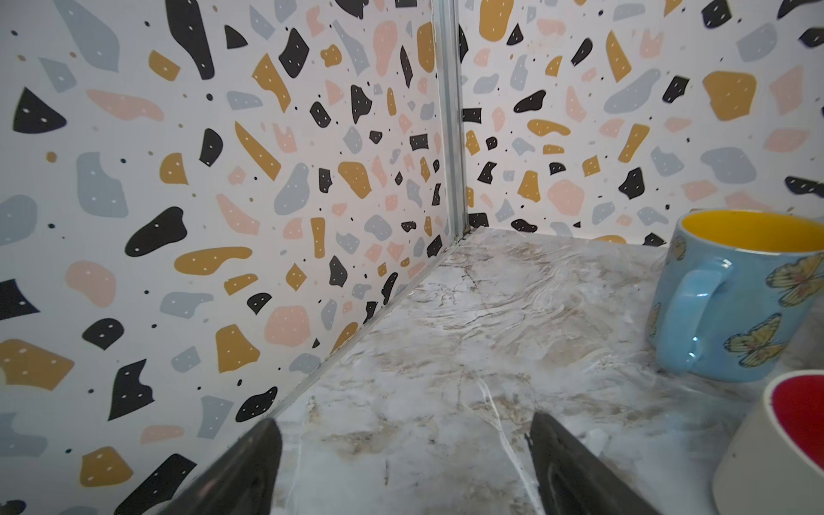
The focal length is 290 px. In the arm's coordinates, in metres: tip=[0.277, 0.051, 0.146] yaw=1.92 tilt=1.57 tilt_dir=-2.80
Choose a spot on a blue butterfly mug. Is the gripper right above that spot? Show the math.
Blue butterfly mug: at (742, 277)
Where the gripper would land: below the picture
Offset right in the picture: about 0.232 m
Offset up in the picture: about 0.112 m
Picture right, in the arm's axes = (cos(yaw), sin(yaw)) = (cos(1.92), sin(1.92)) = (-0.342, 0.940)
Picture up, in the arm's axes = (-sin(yaw), cos(yaw)) = (-0.940, -0.342)
Move = offset right * picture right + offset up * picture up = 0.232 * (-0.342, 0.940) + 0.112 * (-0.940, -0.342) = (-0.185, 0.180) m
New position = tip + move = (0.277, 0.051) + (-0.185, 0.180) = (0.092, 0.231) m
Length of the move = sqrt((-0.185)^2 + 0.180^2) = 0.258 m
Lined up (within 0.02 m)? 0.258 >= 0.02, so no
